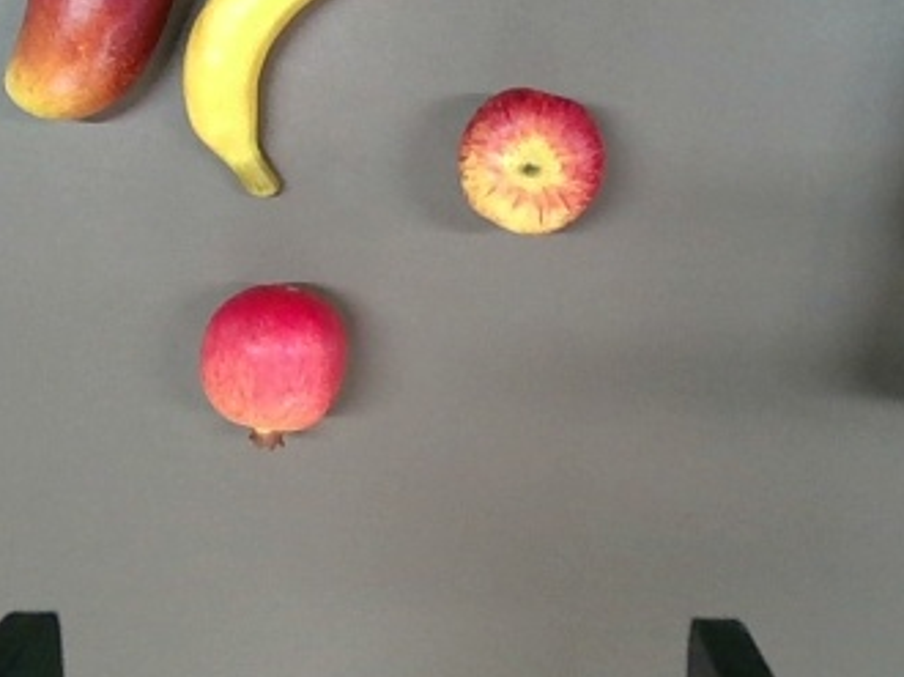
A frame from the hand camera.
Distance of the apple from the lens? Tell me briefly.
Somewhere near 52.0 centimetres.

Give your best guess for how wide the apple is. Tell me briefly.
7.2 centimetres or so.

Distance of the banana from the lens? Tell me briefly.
Estimated at 54.1 centimetres.

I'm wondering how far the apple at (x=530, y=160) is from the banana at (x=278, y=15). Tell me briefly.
Around 14.9 centimetres.

